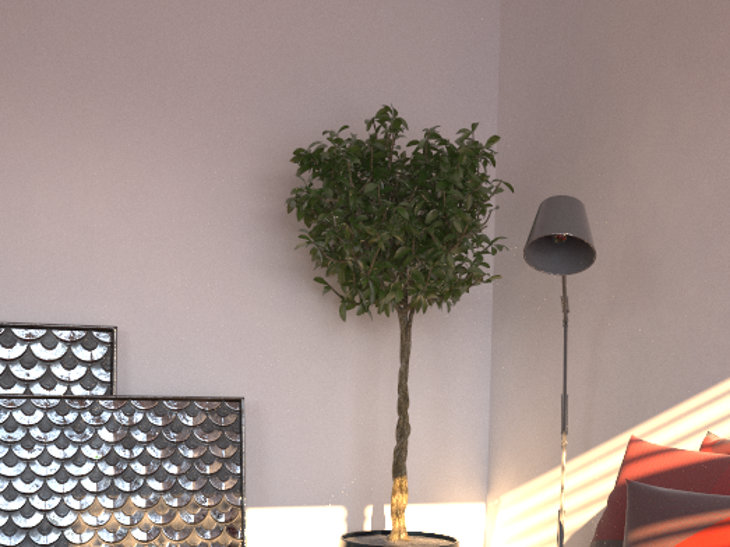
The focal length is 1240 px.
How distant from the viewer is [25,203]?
4.09m

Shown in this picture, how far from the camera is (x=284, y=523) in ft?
14.4

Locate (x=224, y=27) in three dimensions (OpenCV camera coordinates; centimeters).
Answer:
(-50, -86, 442)

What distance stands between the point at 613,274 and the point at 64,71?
195 centimetres

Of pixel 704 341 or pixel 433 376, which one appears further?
pixel 433 376

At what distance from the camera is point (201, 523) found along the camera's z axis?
406 cm

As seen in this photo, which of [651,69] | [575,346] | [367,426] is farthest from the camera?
[367,426]

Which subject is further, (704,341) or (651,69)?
(651,69)

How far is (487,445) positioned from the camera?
478 cm

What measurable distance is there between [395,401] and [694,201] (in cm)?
140

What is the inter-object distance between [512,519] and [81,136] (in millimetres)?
2083

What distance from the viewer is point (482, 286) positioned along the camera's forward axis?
15.8 ft

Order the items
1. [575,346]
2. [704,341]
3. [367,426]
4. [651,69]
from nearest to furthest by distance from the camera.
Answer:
1. [704,341]
2. [651,69]
3. [575,346]
4. [367,426]

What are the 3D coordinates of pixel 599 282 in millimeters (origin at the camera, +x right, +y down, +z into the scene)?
(791, 32, 4192)

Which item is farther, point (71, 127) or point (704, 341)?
point (71, 127)

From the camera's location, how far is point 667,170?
3902mm

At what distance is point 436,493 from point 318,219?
4.20 ft

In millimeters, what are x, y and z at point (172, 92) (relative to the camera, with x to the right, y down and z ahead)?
(-667, -623, 4323)

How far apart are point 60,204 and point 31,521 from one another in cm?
105

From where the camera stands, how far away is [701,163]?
376cm

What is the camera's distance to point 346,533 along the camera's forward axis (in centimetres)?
427

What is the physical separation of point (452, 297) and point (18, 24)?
1.69m

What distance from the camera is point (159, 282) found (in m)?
4.26
